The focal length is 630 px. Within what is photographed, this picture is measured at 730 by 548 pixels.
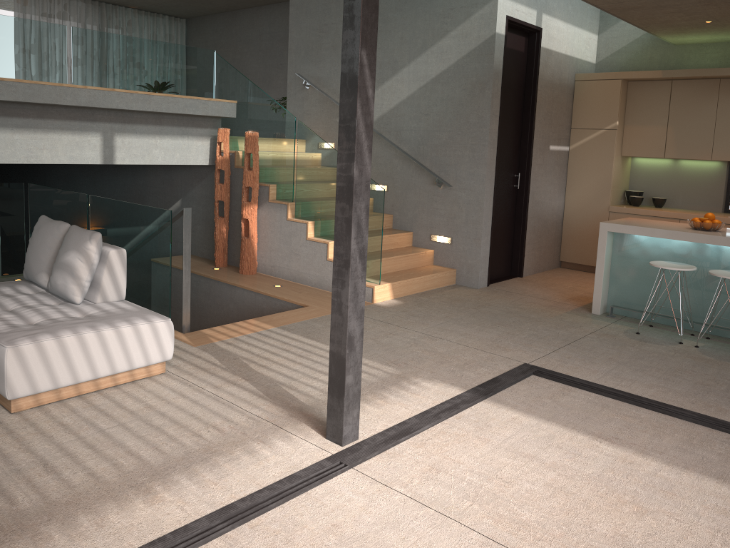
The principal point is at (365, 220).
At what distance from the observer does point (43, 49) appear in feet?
19.5

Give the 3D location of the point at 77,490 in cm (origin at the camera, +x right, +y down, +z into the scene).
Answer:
(-124, 116, 272)

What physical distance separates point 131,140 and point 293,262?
2188 millimetres

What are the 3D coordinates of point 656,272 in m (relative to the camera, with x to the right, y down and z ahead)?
(2.72, 0.48, 5.88)

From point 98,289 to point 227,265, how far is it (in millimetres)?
3341

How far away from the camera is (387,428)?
3455mm

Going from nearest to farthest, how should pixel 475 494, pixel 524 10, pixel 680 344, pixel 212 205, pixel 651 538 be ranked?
1. pixel 651 538
2. pixel 475 494
3. pixel 680 344
4. pixel 524 10
5. pixel 212 205

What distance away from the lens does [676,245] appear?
5755 millimetres

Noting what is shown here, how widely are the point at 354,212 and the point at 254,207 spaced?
4.20m

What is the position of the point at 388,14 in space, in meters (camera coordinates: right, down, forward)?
(0.28, -2.49, 7.61)

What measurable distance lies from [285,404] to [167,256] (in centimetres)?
170

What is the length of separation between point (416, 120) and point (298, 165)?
155cm

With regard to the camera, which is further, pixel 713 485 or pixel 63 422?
pixel 63 422

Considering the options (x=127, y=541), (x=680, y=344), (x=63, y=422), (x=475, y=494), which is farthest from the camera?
(x=680, y=344)

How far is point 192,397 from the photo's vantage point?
3.75 m

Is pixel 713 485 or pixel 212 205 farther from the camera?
pixel 212 205

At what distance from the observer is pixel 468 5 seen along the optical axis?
6863mm

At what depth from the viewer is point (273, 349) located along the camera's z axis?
466 cm

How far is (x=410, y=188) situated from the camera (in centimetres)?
754

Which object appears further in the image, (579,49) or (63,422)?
(579,49)

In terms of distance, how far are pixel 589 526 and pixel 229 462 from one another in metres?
1.65

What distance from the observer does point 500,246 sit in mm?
7526

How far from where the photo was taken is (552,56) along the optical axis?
25.2ft
